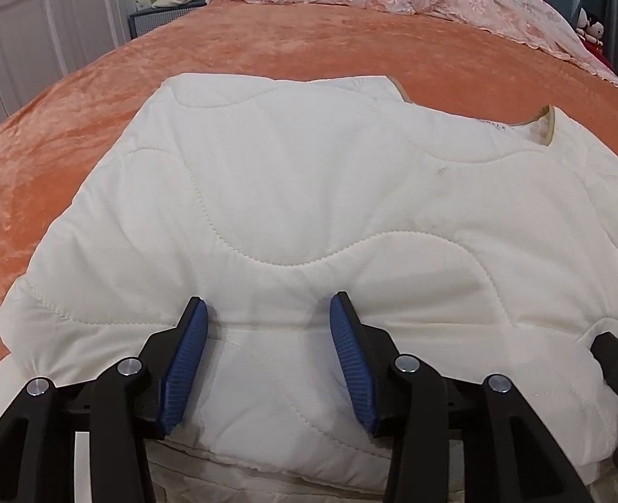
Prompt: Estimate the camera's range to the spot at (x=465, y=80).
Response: 36.9 cm

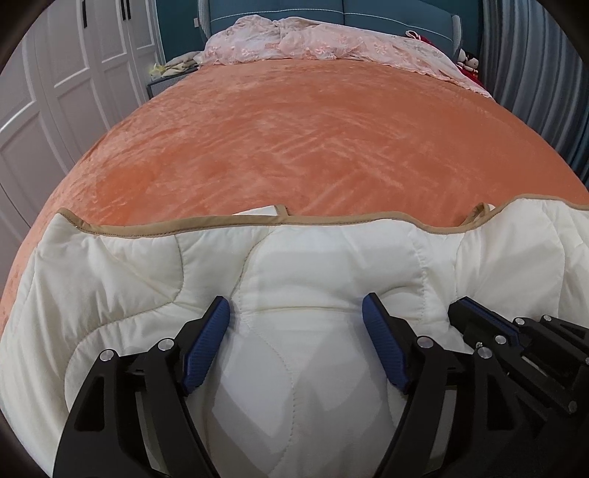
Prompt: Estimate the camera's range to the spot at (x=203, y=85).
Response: 53.6 cm

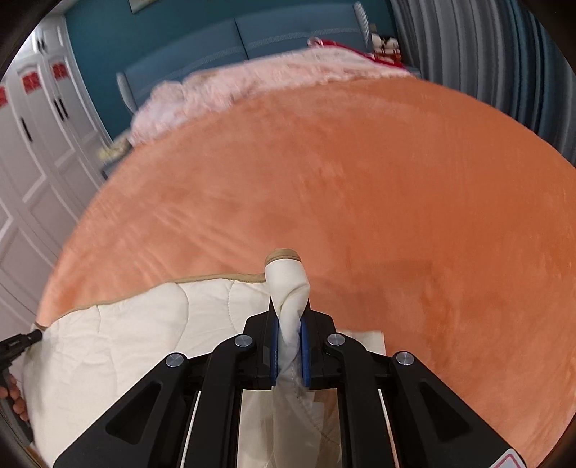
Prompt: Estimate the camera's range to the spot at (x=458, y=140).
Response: 34.3 cm

